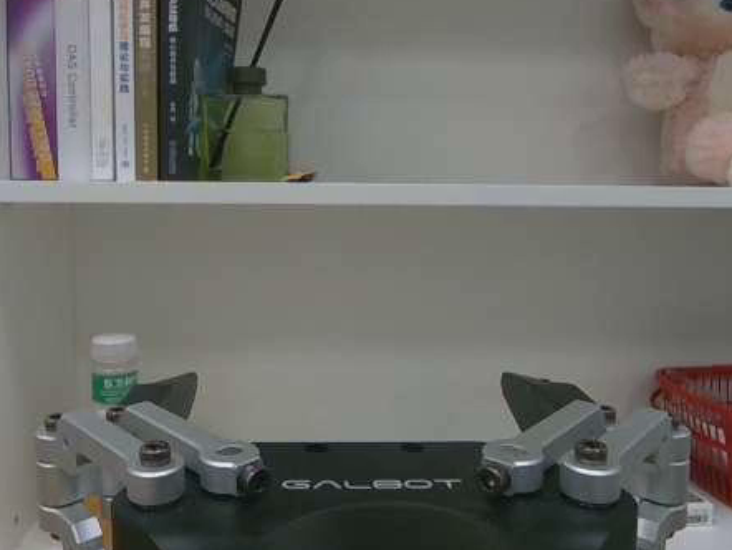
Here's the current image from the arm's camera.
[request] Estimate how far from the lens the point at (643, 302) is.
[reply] 86.3 cm
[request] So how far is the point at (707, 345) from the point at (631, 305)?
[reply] 11.8 cm
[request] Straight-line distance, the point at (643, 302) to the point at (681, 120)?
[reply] 24.2 cm
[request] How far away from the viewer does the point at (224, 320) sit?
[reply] 79.3 cm
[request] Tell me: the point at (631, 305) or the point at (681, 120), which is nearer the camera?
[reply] the point at (681, 120)
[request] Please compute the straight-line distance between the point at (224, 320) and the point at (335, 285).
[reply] 14.2 cm
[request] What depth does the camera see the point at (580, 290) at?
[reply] 84.9 cm
